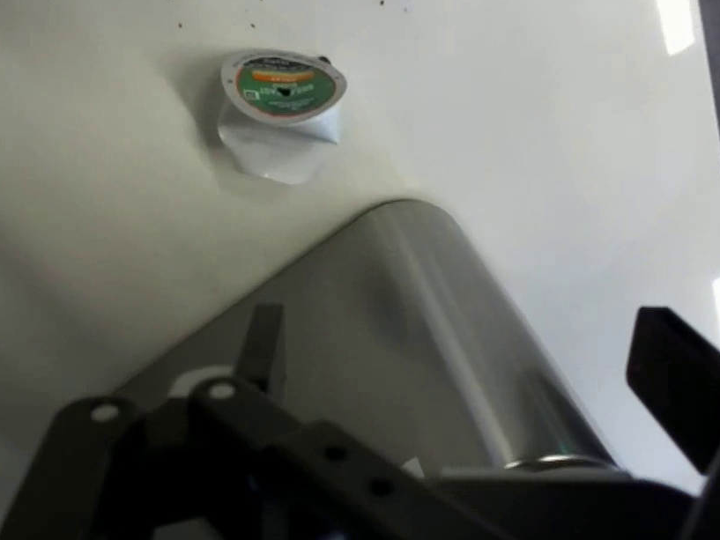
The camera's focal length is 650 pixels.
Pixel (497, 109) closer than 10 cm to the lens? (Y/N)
N
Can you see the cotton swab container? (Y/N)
N
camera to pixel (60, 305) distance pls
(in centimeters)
From where the picture was taken, pixel (60, 305) is about 31.7 cm away.
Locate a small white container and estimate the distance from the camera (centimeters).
(285, 148), 26.0 cm
